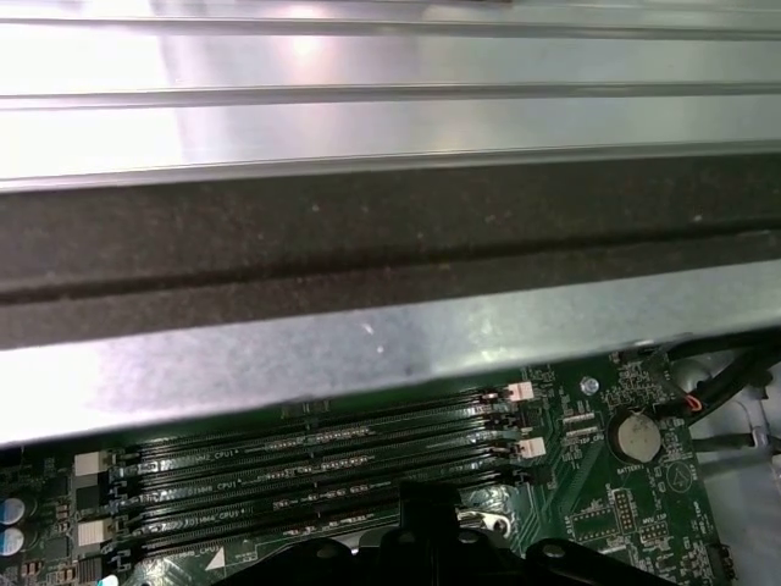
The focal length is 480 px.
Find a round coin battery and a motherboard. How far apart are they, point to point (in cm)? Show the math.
Round coin battery: at (633, 434), depth ≈ 19.8 cm
Motherboard: at (610, 514), depth ≈ 19.5 cm
Difference across the image ≈ 3.4 cm
Depth difference = 19.8 − 19.5 = 0.3 cm
Total distance = √(difference across the image² + depth difference²) = √(3.4² + 0.3²) = 3.4 cm
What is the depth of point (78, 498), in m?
0.146
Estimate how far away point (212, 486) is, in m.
0.167
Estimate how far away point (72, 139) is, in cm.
20.9
